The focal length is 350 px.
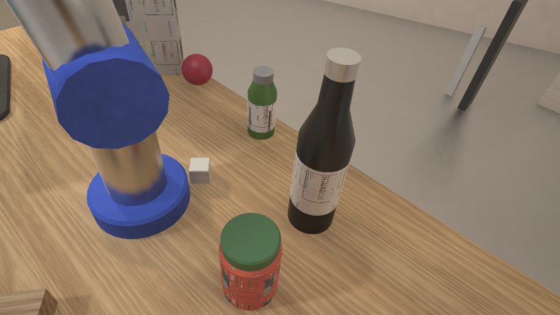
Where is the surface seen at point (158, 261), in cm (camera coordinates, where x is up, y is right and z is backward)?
(-12.0, -14.0, -40.7)

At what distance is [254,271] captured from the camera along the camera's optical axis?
1.044 ft

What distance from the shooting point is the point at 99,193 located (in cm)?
42.7

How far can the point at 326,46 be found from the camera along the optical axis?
233.9 cm

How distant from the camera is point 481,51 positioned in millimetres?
2433

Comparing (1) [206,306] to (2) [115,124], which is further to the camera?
(1) [206,306]

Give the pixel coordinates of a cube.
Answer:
[199,170]

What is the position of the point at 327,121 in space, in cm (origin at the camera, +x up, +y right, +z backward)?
(3.4, 4.5, -33.6)

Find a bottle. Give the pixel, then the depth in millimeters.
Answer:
[324,146], 347 millimeters

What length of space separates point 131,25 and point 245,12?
7.266ft

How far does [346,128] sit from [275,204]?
17.6 cm

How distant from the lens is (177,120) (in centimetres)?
58.7

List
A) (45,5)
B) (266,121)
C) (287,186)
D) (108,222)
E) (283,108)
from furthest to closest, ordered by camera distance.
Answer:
(283,108)
(266,121)
(287,186)
(108,222)
(45,5)

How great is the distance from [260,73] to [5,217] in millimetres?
374

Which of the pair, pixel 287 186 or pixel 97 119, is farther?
pixel 287 186

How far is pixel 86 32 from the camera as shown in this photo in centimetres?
26.9

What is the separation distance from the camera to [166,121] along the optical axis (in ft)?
1.915

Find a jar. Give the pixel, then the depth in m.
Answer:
[250, 260], 0.308 m

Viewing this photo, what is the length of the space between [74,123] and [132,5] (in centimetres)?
37.3

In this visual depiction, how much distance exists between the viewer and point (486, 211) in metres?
1.436
